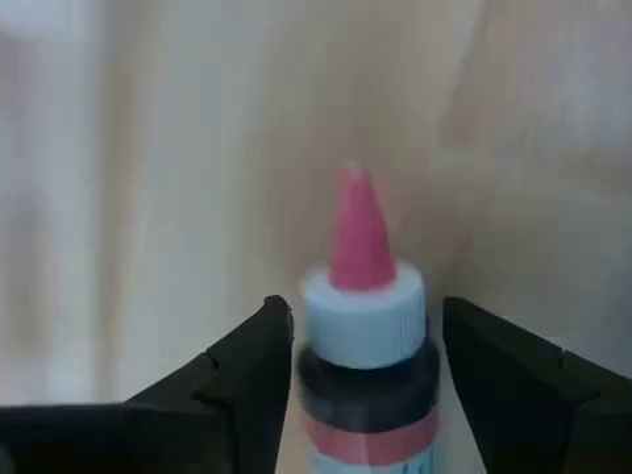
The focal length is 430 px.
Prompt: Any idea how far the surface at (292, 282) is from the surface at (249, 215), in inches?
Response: 0.9 in

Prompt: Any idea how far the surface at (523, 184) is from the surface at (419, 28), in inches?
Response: 1.7 in

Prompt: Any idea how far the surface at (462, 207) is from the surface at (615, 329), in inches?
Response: 2.1 in

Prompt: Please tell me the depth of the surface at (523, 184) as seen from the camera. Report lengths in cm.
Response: 10.0 cm

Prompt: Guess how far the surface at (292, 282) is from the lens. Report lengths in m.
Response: 0.122 m

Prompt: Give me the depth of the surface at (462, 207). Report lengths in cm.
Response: 10.5 cm

